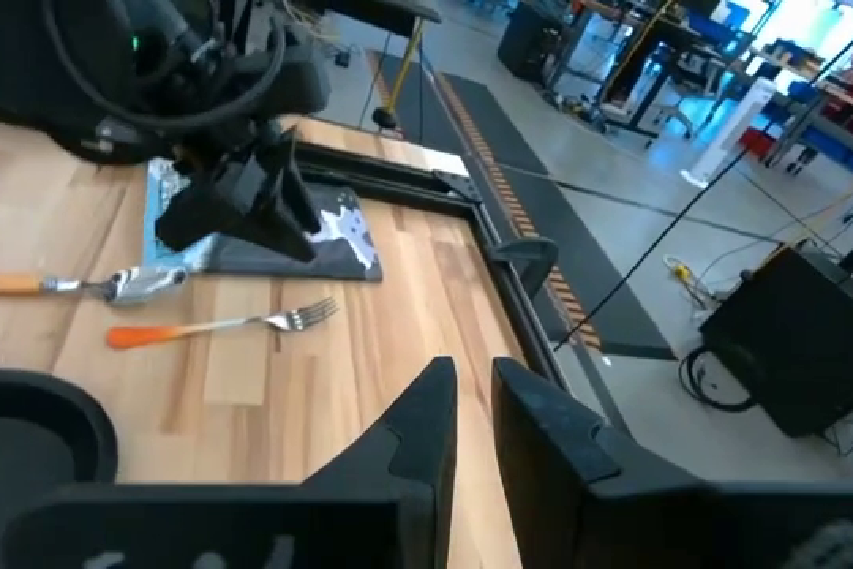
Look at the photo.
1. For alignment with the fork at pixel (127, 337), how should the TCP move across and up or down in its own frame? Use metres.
Left: 0.232 metres, then down: 0.109 metres
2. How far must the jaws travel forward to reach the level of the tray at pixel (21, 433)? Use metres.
0.152 metres
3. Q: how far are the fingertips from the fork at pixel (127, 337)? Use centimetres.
35.0 centimetres
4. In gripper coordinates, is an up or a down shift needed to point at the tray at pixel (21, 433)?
Down
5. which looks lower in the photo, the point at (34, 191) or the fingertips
The fingertips
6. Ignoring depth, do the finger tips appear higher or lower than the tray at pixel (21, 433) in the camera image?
Higher
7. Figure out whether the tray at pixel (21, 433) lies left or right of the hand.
Left
